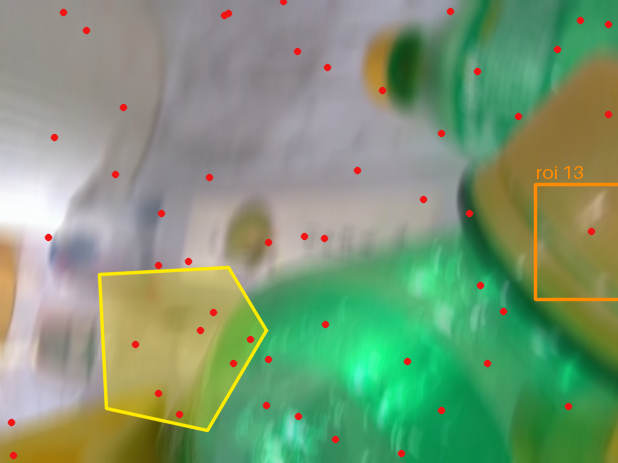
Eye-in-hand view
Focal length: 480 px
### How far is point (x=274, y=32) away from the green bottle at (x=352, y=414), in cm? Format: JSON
{"value_cm": 27.5}

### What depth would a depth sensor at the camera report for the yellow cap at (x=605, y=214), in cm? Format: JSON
{"value_cm": 5.5}

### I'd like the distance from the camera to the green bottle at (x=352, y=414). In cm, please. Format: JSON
{"value_cm": 6.1}

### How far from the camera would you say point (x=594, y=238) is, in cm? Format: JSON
{"value_cm": 5.5}

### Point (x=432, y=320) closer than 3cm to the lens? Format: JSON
{"value": false}

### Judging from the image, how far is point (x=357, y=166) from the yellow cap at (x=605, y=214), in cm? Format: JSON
{"value_cm": 18.3}

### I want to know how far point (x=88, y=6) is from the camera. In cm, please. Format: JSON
{"value_cm": 33.0}

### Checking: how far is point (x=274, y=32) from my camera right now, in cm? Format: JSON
{"value_cm": 29.2}

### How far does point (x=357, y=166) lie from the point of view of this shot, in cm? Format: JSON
{"value_cm": 23.5}

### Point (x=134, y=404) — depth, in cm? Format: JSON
{"value_cm": 8.5}

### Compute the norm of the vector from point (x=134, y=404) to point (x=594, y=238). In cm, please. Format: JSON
{"value_cm": 7.7}

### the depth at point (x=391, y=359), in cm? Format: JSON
{"value_cm": 6.2}

